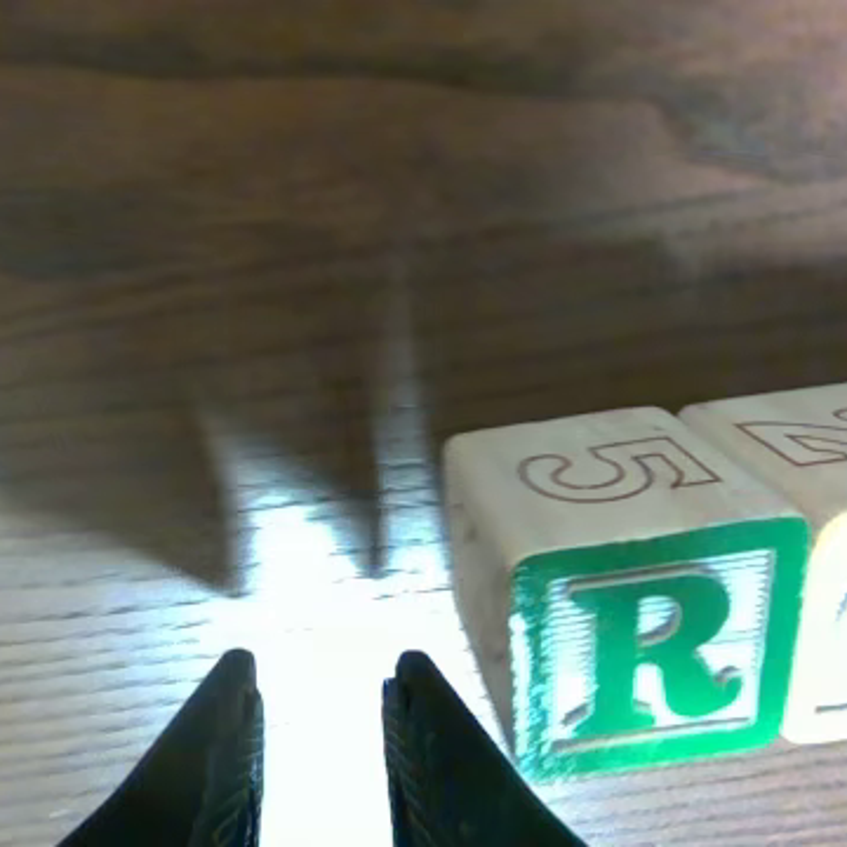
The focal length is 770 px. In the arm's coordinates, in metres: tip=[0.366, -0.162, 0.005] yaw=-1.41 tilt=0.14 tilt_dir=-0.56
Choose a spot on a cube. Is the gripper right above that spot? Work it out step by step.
Cube: pixel (629, 551)
Where the gripper would land: (302, 626)
Gap right in the image: about 0.029 m
Gap up in the image: about 0.028 m
Image right, in the arm's axes = (cos(yaw), sin(yaw)) = (cos(-1.41), sin(-1.41)) = (0.160, -0.987)
Image up, in the arm's axes = (-sin(yaw), cos(yaw)) = (0.987, 0.160)
Move = gap right * image right + gap up * image up = 0.029 * (0.160, -0.987) + 0.028 * (0.987, 0.160) = (0.032, -0.024) m
New position = tip + move = (0.366, -0.162) + (0.032, -0.024) = (0.398, -0.186) m
Distance to move = sqrt(0.032^2 + (-0.024)^2) = 0.040 m
Lined up (within 0.02 m)? 0.040 >= 0.02, so no
